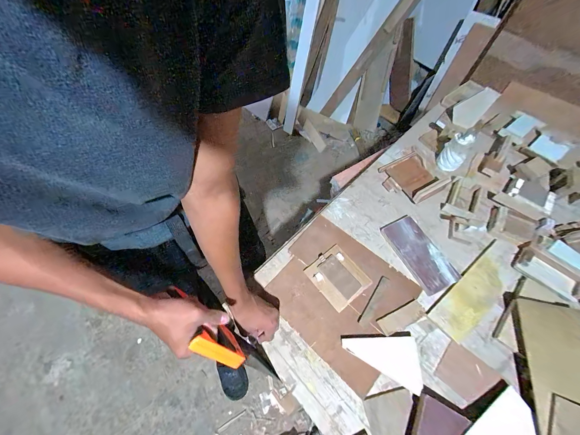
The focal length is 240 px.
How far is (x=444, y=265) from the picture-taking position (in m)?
0.605

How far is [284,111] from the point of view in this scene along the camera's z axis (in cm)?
193.7

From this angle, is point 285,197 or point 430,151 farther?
point 285,197

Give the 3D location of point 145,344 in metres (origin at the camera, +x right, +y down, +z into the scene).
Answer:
(-0.716, 0.628, 1.207)

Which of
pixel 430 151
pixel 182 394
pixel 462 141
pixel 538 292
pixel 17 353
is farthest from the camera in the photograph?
pixel 17 353

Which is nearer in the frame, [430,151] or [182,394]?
[430,151]

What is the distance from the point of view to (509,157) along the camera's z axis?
2.616ft

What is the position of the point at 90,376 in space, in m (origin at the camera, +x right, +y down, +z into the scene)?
(-0.951, 0.756, 1.166)

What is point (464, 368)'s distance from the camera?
52.0 centimetres

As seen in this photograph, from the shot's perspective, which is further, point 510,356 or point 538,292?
point 538,292

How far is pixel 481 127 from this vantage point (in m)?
0.882

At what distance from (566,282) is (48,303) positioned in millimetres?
2099

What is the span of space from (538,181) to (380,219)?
473 millimetres

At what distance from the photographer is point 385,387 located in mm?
512

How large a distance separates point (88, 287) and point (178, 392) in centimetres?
109.3

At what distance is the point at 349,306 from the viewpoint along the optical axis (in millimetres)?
581

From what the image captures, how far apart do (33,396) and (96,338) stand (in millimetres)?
315

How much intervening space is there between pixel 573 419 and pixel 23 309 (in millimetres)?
2131

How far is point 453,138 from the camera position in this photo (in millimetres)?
719

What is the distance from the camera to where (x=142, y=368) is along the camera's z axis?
116.8cm

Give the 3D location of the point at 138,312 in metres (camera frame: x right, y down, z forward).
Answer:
(-0.208, 0.131, 0.337)

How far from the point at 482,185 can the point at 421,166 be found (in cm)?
18.9

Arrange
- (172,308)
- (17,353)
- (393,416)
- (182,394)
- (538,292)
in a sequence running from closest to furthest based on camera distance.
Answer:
(172,308)
(393,416)
(538,292)
(182,394)
(17,353)
